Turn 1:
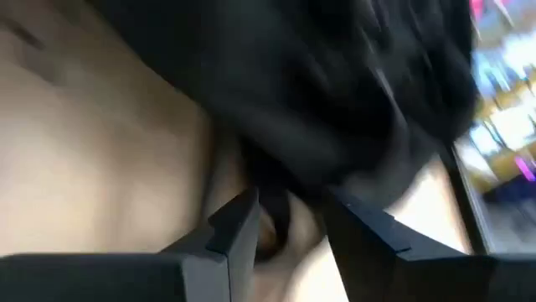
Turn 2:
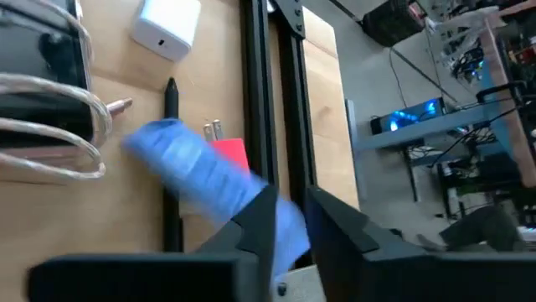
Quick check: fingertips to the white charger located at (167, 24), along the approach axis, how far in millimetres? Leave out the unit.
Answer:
109
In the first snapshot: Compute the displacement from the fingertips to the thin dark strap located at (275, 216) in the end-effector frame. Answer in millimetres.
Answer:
left 5, then down 76, then forward 100
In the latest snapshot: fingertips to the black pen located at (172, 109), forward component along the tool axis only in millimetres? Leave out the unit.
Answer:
98
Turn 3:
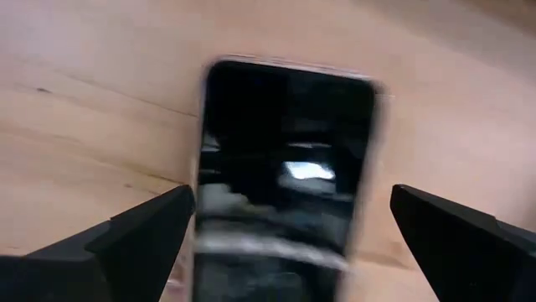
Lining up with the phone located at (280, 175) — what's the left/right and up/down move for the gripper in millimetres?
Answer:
left 5, then up 2
